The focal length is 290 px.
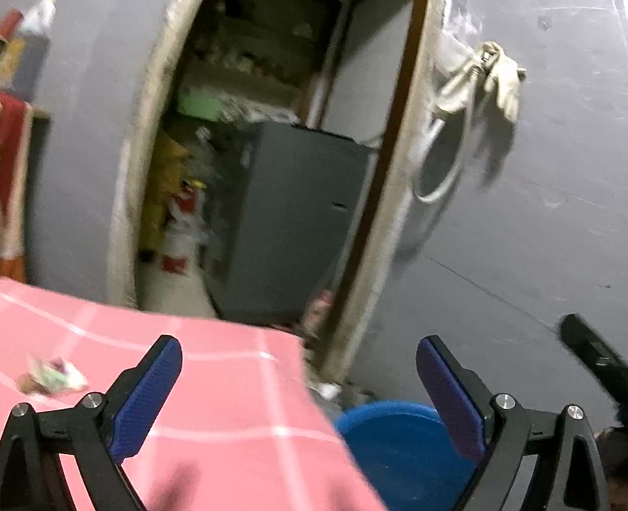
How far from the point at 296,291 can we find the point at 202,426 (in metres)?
1.06

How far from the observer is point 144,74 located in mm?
462

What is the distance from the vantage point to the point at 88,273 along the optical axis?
552 mm

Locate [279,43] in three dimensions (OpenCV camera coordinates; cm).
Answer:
(-21.2, -144.2, 160.6)

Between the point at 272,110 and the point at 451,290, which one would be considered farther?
the point at 272,110

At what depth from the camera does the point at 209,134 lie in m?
1.43

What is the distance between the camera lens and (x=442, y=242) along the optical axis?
0.81m

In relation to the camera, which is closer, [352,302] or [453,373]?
[453,373]

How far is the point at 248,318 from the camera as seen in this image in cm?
120.8

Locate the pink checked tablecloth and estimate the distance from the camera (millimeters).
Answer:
[218,450], 175 millimeters

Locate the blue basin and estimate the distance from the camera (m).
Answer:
[390,445], 0.413 m

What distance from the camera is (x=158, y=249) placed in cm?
147.1

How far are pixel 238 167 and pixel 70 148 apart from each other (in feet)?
2.45

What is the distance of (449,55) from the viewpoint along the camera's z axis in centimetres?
63.9

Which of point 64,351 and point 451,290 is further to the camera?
point 451,290

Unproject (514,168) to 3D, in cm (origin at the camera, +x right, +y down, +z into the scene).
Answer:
(52.3, -22.3, 60.6)

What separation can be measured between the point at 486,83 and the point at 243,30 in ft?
5.45

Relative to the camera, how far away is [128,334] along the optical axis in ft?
0.87

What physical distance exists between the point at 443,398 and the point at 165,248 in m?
1.62
